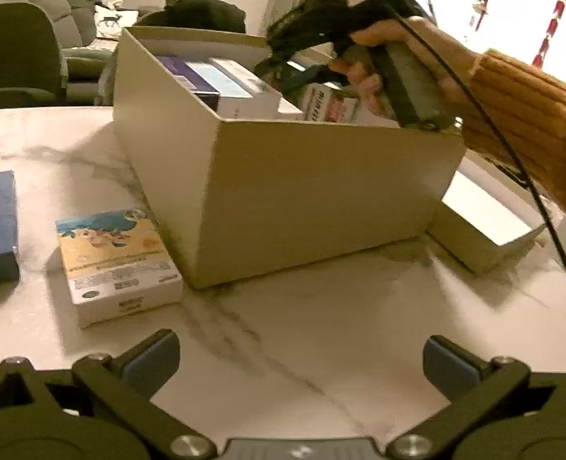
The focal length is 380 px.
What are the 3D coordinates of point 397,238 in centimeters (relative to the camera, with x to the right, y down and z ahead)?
(10.2, 0.7, 32.8)

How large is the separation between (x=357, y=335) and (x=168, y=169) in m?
0.16

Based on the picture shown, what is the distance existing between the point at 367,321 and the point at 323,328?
34 mm

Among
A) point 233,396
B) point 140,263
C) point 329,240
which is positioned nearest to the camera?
point 233,396

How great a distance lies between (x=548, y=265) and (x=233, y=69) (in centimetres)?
44.5

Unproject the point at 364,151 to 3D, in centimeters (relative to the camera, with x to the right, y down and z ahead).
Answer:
(5.0, -5.0, 23.0)

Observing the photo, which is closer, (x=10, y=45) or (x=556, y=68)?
(x=10, y=45)

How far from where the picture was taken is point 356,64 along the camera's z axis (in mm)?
316

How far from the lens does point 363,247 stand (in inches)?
11.95

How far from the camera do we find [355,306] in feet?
0.84

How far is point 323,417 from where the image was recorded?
181 millimetres

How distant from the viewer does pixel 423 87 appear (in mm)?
261

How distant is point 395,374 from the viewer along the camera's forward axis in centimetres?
21.5

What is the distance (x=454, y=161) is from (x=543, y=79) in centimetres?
11.2

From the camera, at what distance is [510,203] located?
0.47 meters

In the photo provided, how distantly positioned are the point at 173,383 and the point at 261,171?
120 millimetres

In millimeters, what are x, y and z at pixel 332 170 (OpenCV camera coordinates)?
(30, -36, 228)

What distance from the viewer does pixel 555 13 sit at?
5.233ft

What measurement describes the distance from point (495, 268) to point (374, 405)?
0.24 m

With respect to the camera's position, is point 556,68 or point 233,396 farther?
point 556,68

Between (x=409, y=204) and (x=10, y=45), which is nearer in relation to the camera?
(x=409, y=204)

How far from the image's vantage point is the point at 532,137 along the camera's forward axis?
0.702ft

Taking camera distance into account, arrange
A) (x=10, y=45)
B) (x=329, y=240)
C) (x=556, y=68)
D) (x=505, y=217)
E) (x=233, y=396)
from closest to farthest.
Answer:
(x=233, y=396), (x=329, y=240), (x=505, y=217), (x=10, y=45), (x=556, y=68)
